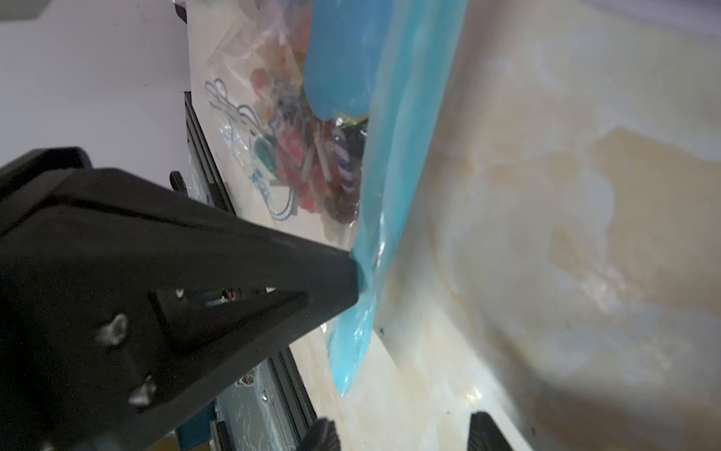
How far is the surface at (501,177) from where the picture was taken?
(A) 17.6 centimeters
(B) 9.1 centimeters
B

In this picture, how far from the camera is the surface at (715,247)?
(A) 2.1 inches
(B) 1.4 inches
A

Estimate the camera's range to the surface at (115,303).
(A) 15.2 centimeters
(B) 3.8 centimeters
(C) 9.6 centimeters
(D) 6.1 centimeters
C

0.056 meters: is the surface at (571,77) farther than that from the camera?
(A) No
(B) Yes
B

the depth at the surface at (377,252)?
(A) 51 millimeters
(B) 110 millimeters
B

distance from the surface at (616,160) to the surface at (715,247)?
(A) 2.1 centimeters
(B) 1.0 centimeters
A

